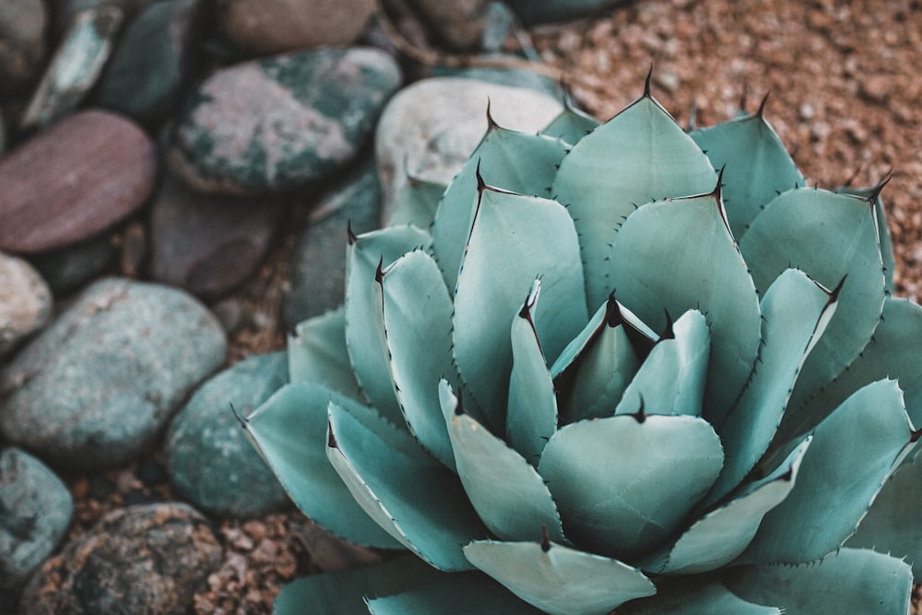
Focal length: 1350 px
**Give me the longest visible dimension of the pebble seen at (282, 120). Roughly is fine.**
~132 millimeters.

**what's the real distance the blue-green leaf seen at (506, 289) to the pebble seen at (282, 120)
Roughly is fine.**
~286 millimeters.

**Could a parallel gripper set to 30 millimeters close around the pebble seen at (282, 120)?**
No.

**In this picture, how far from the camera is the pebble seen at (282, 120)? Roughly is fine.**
~728 millimeters.

